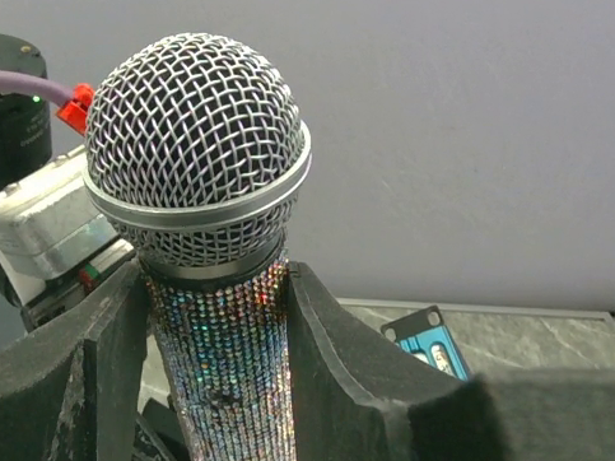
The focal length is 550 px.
Quick one: depth of the point at <526, 310>? Round it.
=> The point at <526, 310> sits about 78 centimeters away.
Quick one: depth of the point at <148, 181>? Round it.
=> The point at <148, 181> sits about 11 centimeters away.
Quick one: depth of the microphone at <197, 144>? Round it.
=> The microphone at <197, 144> sits about 10 centimeters away.
Quick one: depth of the point at <320, 134>? Round it.
=> The point at <320, 134> sits about 63 centimeters away.
Quick one: depth of the point at <144, 46>? Round it.
=> The point at <144, 46> sits about 55 centimeters away.
Quick one: depth of the point at <460, 233>? Round it.
=> The point at <460, 233> sits about 73 centimeters away.
How far is the point at <537, 349> from where the picture was taken? Round it.
=> Depth: 73 centimeters.
From this vantage point, how far off is the point at <358, 203>? Round it.
=> Roughly 69 centimeters.
